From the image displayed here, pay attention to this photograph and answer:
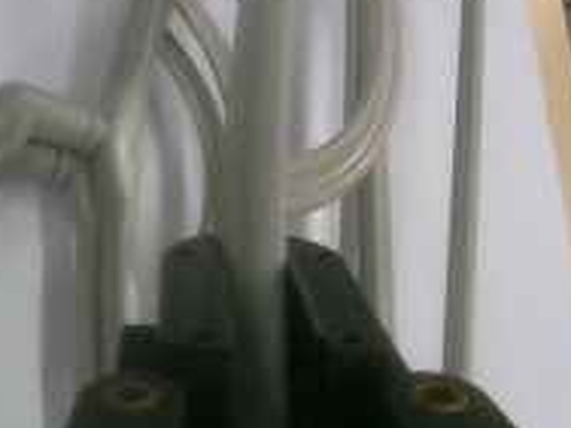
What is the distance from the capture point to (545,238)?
1.243 feet

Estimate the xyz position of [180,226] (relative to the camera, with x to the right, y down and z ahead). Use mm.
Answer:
(-35, 4, 217)

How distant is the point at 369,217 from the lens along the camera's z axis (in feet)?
0.873

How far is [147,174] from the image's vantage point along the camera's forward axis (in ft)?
0.700

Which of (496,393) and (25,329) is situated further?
(496,393)

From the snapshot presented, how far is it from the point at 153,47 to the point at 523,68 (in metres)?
0.268

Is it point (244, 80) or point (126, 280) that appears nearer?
point (244, 80)

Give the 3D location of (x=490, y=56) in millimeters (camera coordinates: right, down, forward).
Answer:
(110, -86, 387)

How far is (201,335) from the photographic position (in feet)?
0.254

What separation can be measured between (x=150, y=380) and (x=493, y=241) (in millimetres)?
297

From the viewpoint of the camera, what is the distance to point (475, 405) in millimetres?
71

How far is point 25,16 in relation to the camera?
0.197 meters

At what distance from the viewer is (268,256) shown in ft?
0.315

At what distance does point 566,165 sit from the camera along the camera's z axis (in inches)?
18.02

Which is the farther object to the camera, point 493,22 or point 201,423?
point 493,22

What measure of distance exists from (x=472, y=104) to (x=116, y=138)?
0.225 meters

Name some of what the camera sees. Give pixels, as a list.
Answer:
- hanger [262,156]
